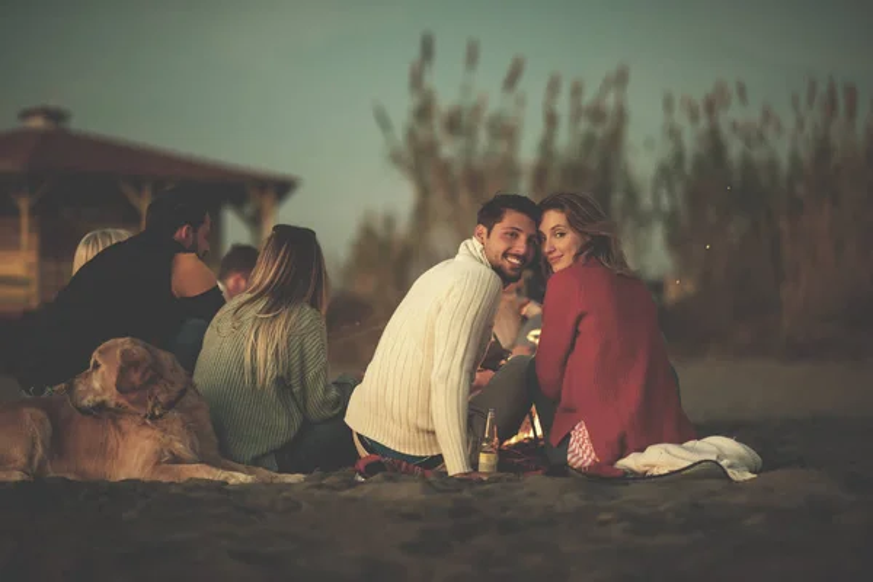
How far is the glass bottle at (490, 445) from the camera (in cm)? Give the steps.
Edge pixels: (490, 409), (488, 474)
Physical size ≈ 28.5 cm
Apparent size = √((490 − 488)² + (474 − 409)²) = 65 px
Focal length ≈ 1040 px
Depth = focal length × physical size ÷ apparent size = 1040 × 28.5 ÷ 65 = 456.0 cm
